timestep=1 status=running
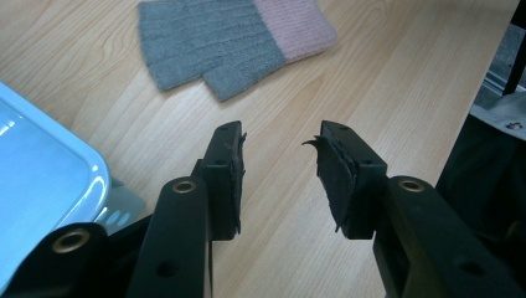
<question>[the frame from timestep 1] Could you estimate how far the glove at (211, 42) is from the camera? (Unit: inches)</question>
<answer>8.8 in</answer>
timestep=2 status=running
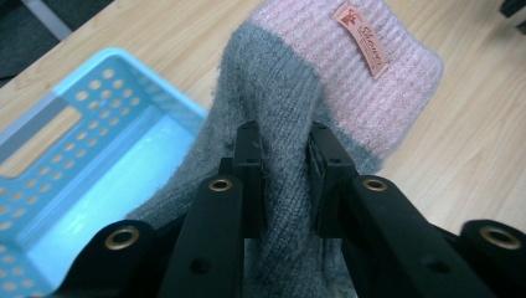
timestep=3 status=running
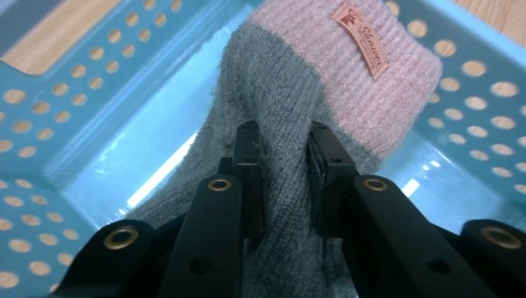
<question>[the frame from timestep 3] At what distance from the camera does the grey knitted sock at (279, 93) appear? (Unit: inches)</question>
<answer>4.1 in</answer>
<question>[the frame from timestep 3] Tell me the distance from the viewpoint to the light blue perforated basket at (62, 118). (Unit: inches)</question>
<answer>6.8 in</answer>
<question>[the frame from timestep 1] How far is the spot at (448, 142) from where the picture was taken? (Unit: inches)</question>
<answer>8.8 in</answer>
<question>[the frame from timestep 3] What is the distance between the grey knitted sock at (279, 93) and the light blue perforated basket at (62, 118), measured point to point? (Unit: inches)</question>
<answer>6.0 in</answer>
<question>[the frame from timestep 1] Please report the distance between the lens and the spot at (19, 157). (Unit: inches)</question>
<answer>7.3 in</answer>
